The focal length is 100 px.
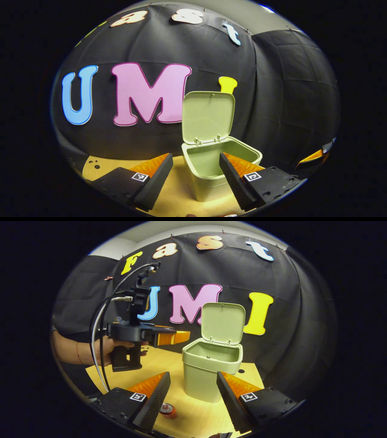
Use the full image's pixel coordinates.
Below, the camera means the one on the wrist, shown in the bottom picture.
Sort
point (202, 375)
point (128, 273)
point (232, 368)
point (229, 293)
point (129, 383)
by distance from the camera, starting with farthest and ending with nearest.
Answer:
point (128, 273)
point (229, 293)
point (129, 383)
point (202, 375)
point (232, 368)

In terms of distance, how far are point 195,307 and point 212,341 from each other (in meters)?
0.285

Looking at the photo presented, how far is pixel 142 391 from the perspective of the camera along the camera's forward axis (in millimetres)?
79

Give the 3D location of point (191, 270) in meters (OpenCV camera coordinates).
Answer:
(-0.017, -0.466, 0.519)

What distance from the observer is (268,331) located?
0.501 metres

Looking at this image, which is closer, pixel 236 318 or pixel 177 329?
pixel 236 318

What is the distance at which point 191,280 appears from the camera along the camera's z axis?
1.786ft

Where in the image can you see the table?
[200,416]

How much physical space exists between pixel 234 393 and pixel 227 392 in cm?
1.1

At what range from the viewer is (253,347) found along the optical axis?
1.907 feet

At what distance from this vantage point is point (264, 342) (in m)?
0.538

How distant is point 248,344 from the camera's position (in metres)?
0.583

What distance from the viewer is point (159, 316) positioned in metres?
0.700

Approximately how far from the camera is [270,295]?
1.346 ft

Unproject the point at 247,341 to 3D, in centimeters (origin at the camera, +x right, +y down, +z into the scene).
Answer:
(35.3, 6.7, 57.8)

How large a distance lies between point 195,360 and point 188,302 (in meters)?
0.447

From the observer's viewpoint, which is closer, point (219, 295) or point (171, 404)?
point (171, 404)
